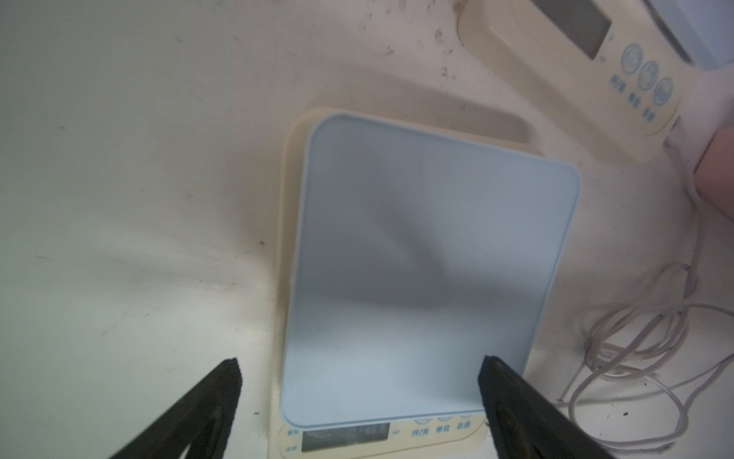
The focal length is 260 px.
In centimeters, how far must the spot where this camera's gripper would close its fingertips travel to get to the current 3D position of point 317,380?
2.6

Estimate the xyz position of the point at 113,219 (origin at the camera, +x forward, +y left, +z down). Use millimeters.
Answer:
(106, 102, -2)

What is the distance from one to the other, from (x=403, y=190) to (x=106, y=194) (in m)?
0.119

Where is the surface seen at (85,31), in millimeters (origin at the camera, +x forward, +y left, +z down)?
(92, 99, -65)

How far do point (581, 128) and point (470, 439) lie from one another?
18.6 cm

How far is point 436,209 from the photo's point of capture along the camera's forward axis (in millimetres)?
105

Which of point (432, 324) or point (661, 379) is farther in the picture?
point (661, 379)

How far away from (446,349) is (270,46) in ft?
0.486

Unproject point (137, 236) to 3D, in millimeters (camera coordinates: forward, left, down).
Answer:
(108, 95, 4)

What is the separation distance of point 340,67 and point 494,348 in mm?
147

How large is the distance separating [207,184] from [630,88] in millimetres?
211

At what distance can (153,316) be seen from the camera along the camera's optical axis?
116 millimetres

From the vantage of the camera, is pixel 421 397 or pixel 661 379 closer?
pixel 421 397

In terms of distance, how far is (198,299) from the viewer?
0.389ft

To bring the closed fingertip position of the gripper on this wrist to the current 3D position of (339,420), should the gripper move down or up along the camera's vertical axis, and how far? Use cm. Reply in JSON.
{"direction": "down", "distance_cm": 3.3}

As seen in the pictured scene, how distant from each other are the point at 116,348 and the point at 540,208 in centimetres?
20.0

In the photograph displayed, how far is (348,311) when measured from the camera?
106mm

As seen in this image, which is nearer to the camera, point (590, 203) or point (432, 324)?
point (432, 324)

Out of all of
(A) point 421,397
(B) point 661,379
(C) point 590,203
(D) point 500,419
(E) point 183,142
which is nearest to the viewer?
(D) point 500,419

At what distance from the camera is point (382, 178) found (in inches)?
3.85

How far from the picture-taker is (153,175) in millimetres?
106

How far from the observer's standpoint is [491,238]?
115mm

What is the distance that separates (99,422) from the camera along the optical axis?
4.78 inches

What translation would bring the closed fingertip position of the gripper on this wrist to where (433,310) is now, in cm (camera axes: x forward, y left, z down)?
(2.1, -3.2, -1.5)

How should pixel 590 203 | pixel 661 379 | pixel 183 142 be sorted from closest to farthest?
pixel 183 142, pixel 590 203, pixel 661 379

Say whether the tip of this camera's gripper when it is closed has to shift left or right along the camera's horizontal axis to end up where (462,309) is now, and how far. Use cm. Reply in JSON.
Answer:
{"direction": "right", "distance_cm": 4.6}

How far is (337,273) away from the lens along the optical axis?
0.101m
